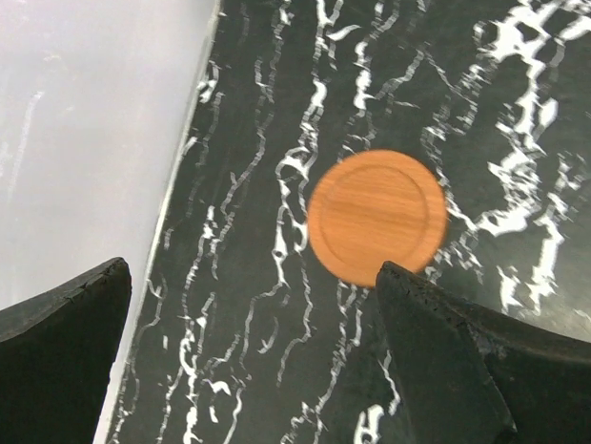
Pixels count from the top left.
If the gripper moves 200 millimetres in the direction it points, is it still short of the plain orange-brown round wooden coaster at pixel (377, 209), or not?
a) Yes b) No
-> b) No
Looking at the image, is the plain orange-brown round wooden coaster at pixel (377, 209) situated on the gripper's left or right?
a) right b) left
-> a) right
